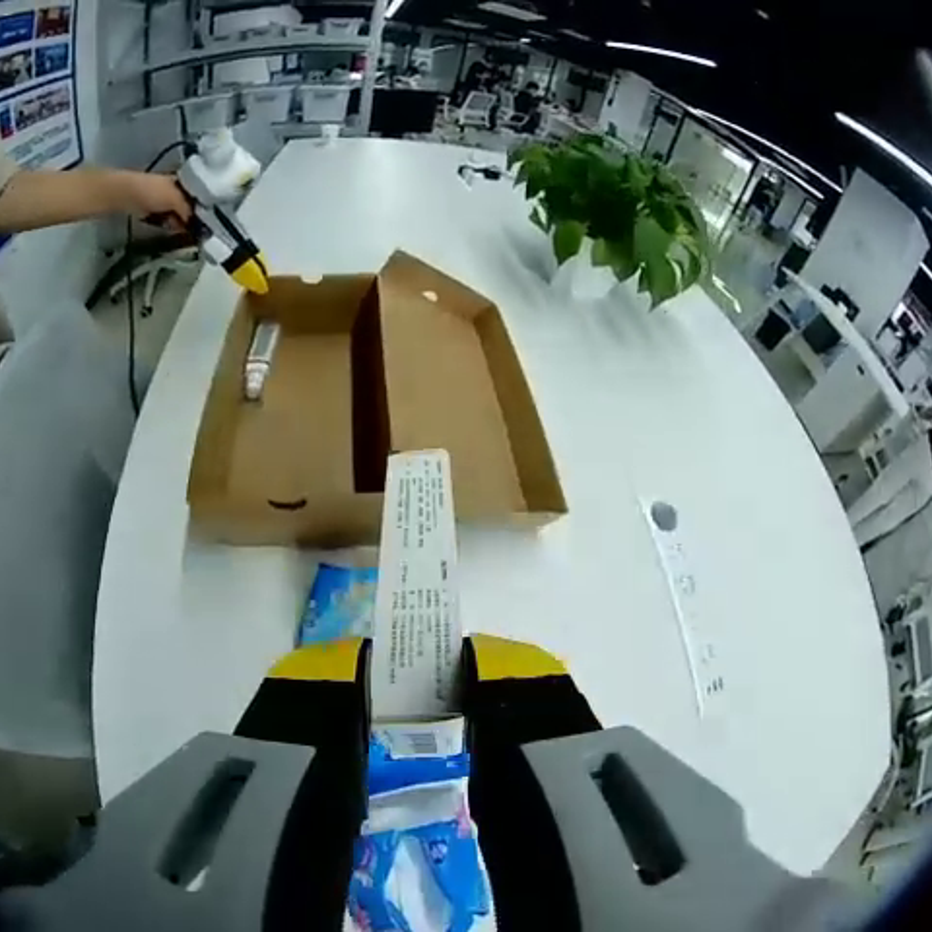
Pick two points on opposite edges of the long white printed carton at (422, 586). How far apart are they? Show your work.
Physical span: about 2.5 cm
Edges: (377, 586), (457, 586)
Apparent span = 457 - 377 = 80 px
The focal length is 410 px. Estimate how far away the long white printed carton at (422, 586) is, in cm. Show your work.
Depth = focal length * physical span / apparent span = 410 * 2.5 / 80 = 12.8 cm
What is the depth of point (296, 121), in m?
1.598
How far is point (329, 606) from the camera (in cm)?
27.9
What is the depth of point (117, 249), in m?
1.351
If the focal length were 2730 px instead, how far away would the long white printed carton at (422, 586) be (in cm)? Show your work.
Depth = focal length * physical span / apparent span = 2730 * 2.5 / 80 = 85.3 cm
